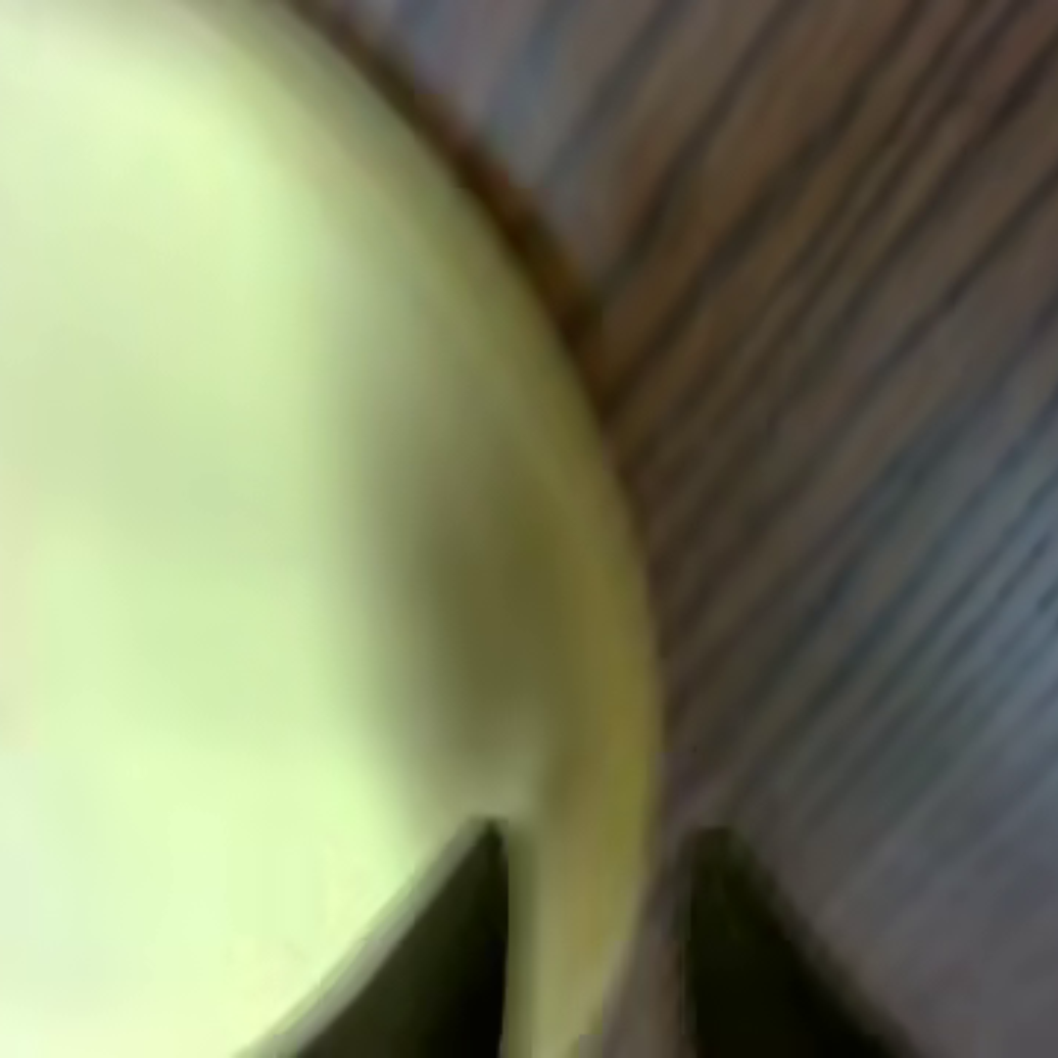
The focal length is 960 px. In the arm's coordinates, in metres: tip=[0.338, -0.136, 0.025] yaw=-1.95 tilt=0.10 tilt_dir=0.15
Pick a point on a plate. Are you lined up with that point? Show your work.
Plate: pixel (104, 442)
Going straight down, the gripper lands at: (604, 735)
Gap right in the picture ≈ -0.058 m
Gap up in the picture ≈ 0.037 m
Picture right, in the arm's axes = (cos(yaw), sin(yaw)) = (cos(-1.95), sin(-1.95)) = (-0.370, -0.929)
Picture up, in the arm's axes = (-sin(yaw), cos(yaw)) = (0.929, -0.370)
Move = gap right · picture right + gap up · picture up = -0.058 · (-0.370, -0.929) + 0.037 · (0.929, -0.370) = (0.056, 0.040) m
New position = tip + move = (0.338, -0.136) + (0.056, 0.040) = (0.394, -0.096) m
Distance to move = √(0.056² + 0.040²) = 0.069 m
Lined up (within 0.02 m)? 0.069 ≥ 0.02, so no
